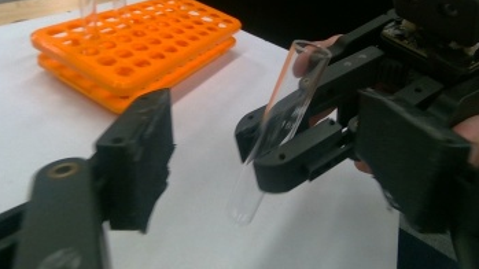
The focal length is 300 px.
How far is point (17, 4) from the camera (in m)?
0.461
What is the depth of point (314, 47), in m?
0.107
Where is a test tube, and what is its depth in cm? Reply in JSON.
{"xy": [308, 55], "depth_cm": 10.5}
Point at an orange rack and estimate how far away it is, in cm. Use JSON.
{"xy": [153, 43], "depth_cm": 33.8}
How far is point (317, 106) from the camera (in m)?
0.159
